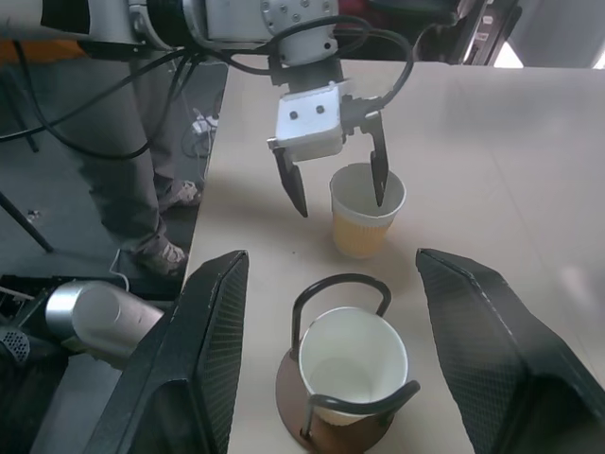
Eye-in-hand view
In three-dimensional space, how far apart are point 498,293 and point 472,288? 0.5 cm
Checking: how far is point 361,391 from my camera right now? 31.6 cm
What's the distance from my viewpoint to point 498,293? 7.1 cm
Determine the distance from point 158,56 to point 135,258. 92.1 cm
